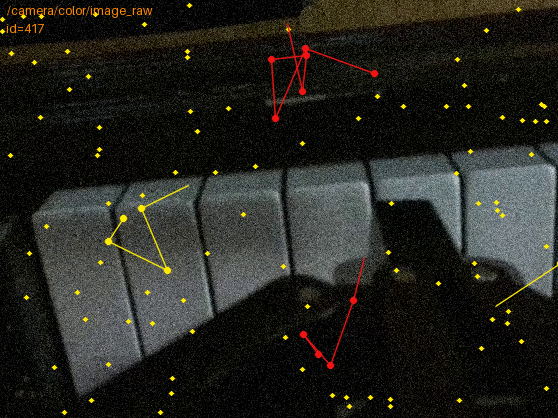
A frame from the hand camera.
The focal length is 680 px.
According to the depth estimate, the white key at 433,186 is 17.5 centimetres from the camera.
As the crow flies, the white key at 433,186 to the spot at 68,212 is 9.6 centimetres.
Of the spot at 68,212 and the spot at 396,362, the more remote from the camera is the spot at 68,212.
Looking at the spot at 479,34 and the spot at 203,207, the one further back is the spot at 479,34.
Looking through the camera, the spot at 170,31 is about 43.4 centimetres away.
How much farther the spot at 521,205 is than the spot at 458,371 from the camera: 8.2 centimetres.
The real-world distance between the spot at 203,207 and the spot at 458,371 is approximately 9.8 centimetres.
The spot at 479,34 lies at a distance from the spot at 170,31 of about 26.8 centimetres.
